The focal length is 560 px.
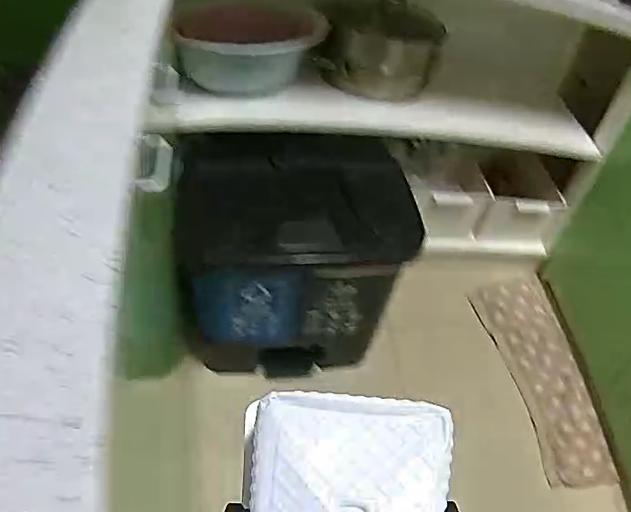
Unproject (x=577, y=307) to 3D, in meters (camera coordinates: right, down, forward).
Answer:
(0.645, 0.105, 1.273)

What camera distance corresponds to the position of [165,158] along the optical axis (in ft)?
1.559

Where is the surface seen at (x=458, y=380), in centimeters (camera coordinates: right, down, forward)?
(31.7, 26.9, 118.7)

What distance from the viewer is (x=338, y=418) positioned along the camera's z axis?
10.5cm

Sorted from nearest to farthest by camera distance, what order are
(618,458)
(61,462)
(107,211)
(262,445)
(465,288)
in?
(262,445) < (61,462) < (107,211) < (618,458) < (465,288)

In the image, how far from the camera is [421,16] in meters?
1.100

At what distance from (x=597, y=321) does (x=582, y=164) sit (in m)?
0.380

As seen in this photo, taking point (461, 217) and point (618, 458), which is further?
point (461, 217)

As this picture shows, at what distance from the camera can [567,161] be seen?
52.30 inches

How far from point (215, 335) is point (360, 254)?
332mm

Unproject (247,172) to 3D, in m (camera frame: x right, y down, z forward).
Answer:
(-0.122, -0.154, 1.008)

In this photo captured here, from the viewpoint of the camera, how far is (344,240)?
0.910m

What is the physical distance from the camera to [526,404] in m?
1.160

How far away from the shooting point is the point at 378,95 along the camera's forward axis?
1120 millimetres

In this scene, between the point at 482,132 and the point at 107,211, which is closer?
the point at 107,211

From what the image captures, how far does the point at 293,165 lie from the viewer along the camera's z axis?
1039 mm

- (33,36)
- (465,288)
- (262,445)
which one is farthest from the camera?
(465,288)

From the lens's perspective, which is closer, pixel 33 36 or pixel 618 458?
pixel 33 36

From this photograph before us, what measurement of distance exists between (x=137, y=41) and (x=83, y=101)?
0.110 m

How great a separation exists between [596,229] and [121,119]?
113.7 cm

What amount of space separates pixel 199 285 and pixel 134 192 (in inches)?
23.74

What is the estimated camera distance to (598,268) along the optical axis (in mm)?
1190

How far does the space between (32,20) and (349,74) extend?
0.717m
